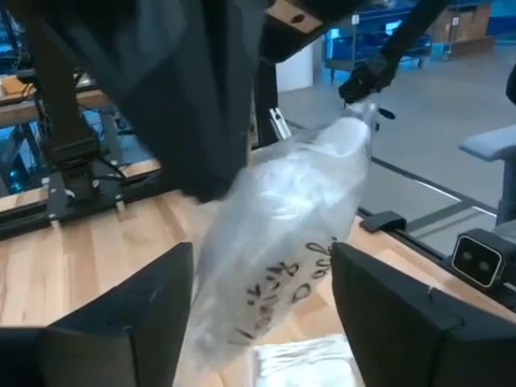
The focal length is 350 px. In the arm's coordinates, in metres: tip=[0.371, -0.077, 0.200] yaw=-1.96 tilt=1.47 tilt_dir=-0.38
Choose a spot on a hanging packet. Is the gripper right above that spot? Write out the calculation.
Hanging packet: at (287, 225)
Spot straight below the gripper: (267, 257)
Offset right in the picture: about 0.006 m
Offset up in the picture: about -0.009 m (measured parallel to the ground, though from here the point appears above the landing spot)
Picture right, in the arm's axes = (cos(yaw), sin(yaw)) = (cos(-1.96), sin(-1.96)) = (-0.379, -0.925)
Picture up, in the arm's axes = (-sin(yaw), cos(yaw)) = (0.925, -0.379)
Move = offset right * picture right + offset up * picture up = 0.006 * (-0.379, -0.925) + (-0.009) * (0.925, -0.379) = (-0.011, -0.002) m
Target = tip + move = (0.371, -0.077) + (-0.011, -0.002) = (0.360, -0.079) m
Length of the move = sqrt((-0.011)^2 + (-0.002)^2) = 0.011 m
Lined up (within 0.02 m)? 0.011 < 0.02, so yes
